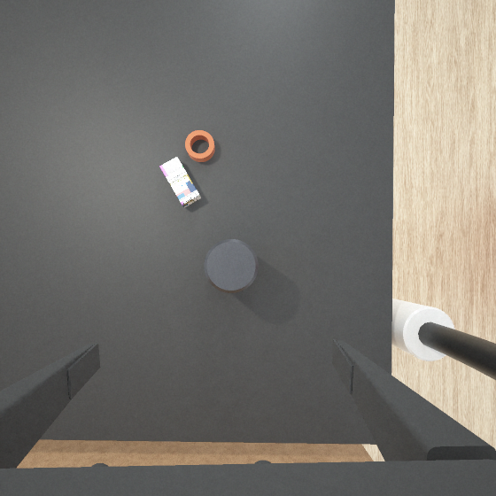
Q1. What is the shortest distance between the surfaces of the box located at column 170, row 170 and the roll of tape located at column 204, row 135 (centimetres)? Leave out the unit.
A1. 2

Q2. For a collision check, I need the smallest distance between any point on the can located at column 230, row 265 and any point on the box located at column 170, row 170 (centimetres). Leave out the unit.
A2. 9

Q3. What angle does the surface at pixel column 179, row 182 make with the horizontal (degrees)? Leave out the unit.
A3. 0

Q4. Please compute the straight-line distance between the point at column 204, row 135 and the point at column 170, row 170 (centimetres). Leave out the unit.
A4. 8

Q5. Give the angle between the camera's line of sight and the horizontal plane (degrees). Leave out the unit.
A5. 86

